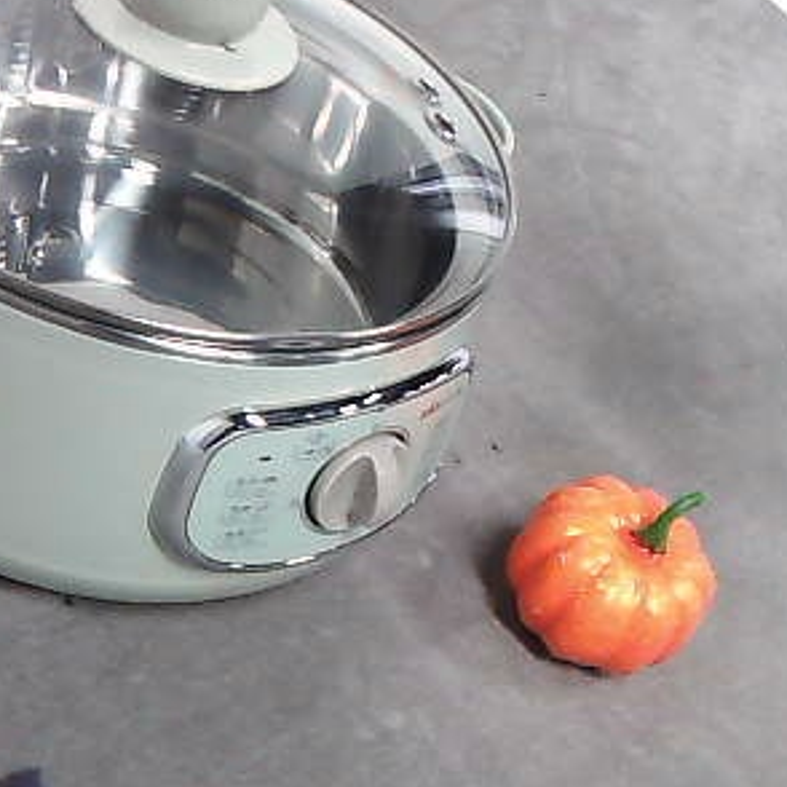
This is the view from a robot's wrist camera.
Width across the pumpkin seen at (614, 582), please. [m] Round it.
0.08m.
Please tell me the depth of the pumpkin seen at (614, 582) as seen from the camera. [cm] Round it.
47cm.
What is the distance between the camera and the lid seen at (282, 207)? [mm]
503mm.
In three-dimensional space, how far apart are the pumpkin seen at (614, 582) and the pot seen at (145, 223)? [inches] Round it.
10in.
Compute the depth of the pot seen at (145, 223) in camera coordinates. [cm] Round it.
51cm.
